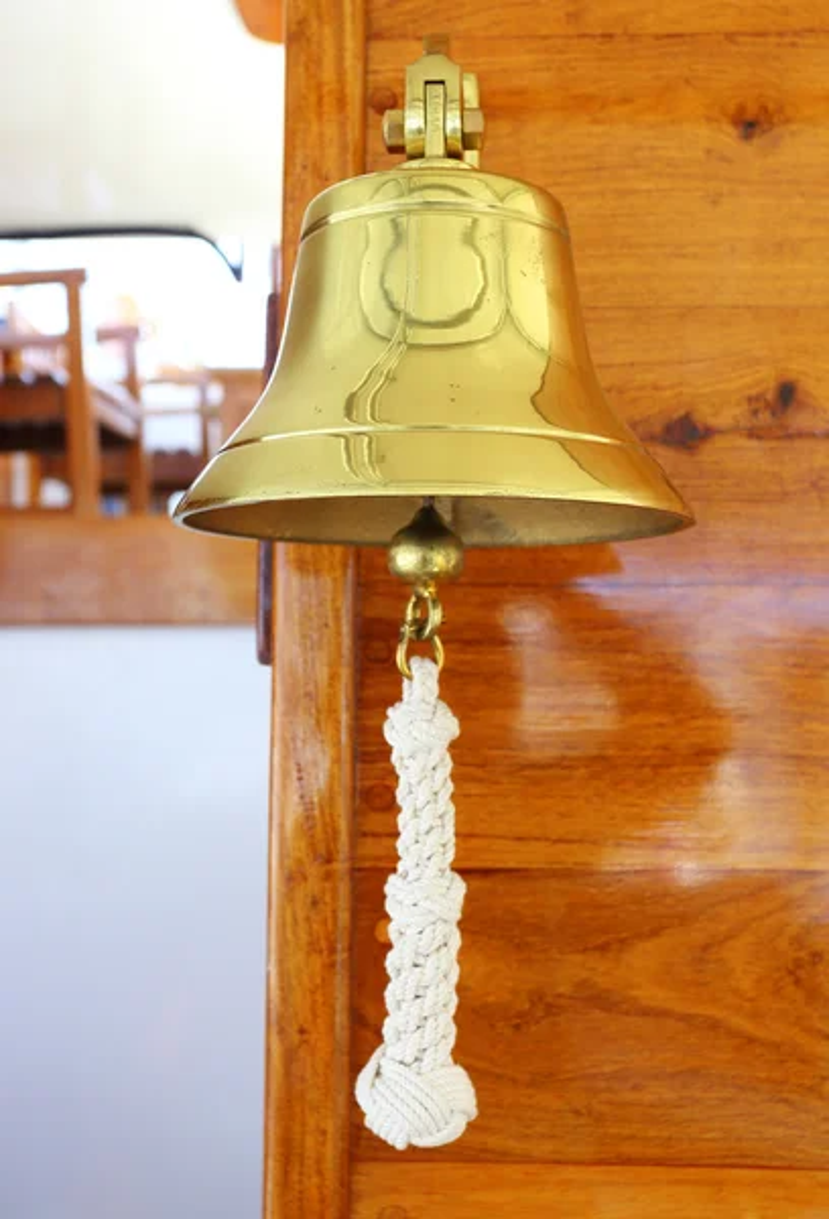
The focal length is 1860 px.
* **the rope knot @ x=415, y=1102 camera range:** 28 inches
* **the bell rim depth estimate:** 31 inches
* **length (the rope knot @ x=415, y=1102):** 2 inches
